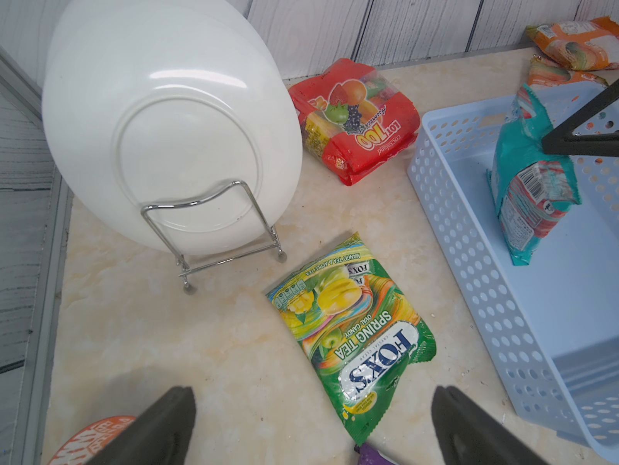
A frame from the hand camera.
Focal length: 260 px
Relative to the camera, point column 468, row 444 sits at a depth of 6.9 cm.
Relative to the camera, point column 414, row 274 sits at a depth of 31.9 cm.
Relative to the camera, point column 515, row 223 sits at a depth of 28.6 cm.
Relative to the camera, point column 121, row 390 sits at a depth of 25.4 cm.
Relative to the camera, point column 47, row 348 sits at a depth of 27.9 cm.
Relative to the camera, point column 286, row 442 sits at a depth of 24.3 cm.
